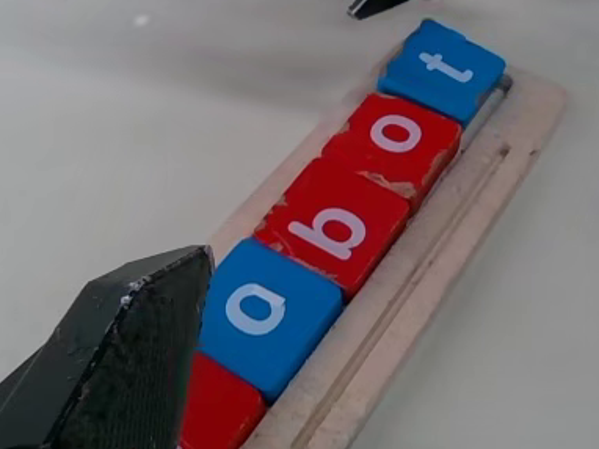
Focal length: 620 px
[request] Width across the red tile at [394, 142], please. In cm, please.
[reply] Width-wise, the red tile at [394, 142] comes in at 3.1 centimeters.
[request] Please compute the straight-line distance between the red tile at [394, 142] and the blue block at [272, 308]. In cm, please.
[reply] The Euclidean distance from the red tile at [394, 142] to the blue block at [272, 308] measures 6.1 centimeters.
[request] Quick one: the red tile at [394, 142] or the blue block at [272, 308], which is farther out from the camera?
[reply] Between the blue block at [272, 308] and the red tile at [394, 142], the greater distance from the camera belongs to the red tile.
